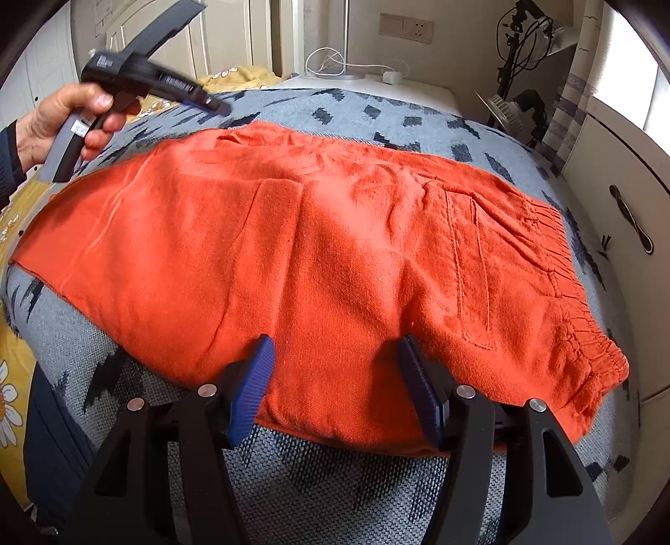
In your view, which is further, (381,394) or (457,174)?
(457,174)

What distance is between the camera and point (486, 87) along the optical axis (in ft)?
1.885

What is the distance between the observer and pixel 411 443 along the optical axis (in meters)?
0.090

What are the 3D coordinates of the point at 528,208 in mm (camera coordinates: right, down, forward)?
(159, -58, 166)

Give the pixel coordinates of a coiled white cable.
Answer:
[335,63]

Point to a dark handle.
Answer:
[632, 219]

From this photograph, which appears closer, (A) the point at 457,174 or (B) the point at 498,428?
(B) the point at 498,428

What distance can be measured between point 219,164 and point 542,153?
583 millimetres

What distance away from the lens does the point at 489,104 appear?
0.424 m

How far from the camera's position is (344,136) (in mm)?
269

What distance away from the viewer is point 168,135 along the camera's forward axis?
0.303 m

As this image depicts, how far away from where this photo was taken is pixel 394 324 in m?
0.120

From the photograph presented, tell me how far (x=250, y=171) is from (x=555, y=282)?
24.8 centimetres

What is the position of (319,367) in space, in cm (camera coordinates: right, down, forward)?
(-0.8, 4.0, 11.2)

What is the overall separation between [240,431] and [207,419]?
1.4cm

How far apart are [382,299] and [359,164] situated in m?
0.124

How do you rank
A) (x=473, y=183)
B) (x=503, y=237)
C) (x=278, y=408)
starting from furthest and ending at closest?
1. (x=473, y=183)
2. (x=503, y=237)
3. (x=278, y=408)

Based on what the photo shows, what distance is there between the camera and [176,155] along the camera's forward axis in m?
0.213

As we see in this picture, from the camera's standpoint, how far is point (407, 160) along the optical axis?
8.54 inches

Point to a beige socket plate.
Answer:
[405,28]
